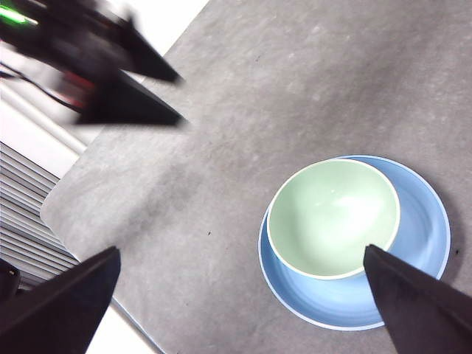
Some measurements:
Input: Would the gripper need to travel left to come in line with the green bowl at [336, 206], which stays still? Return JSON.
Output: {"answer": false}
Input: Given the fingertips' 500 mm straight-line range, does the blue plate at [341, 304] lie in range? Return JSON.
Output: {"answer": true}
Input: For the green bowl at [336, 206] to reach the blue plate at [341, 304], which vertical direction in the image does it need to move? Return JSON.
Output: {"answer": "down"}
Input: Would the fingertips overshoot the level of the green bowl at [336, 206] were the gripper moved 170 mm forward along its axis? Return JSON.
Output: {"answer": false}
